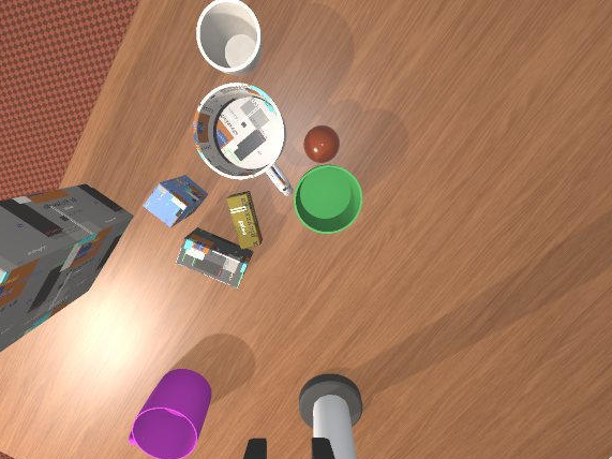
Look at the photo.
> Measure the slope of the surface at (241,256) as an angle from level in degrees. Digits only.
89
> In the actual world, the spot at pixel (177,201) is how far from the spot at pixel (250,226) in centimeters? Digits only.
9.5
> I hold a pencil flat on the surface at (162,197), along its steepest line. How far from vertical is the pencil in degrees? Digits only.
90
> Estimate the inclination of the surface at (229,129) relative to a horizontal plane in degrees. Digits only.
0
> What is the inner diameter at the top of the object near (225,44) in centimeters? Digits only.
5.2
